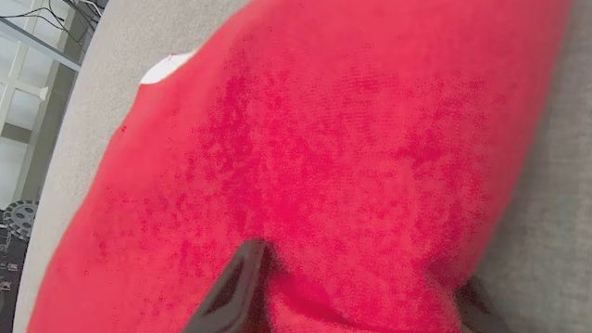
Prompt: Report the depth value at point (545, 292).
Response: Approximately 7.3 cm

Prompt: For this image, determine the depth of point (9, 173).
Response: Approximately 191.8 cm

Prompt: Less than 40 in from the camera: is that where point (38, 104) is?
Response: Nope

